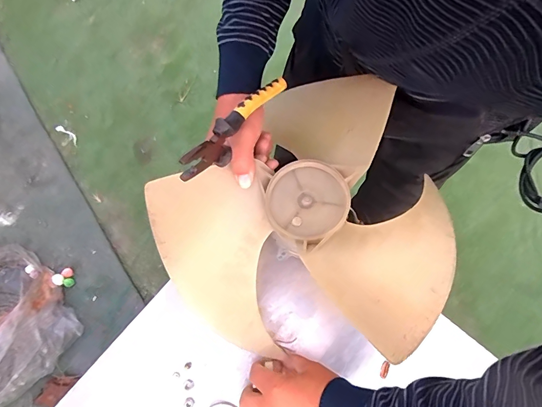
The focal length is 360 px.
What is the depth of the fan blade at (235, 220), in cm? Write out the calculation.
Opposite edges: (147, 218), (450, 218)
Actual size ≈ 36.9 cm
Size in pixels = 450 − 147 = 303 px
Distance = focal length × actual size / size in pixels = 360 × 36.9 / 303 = 43.8 cm
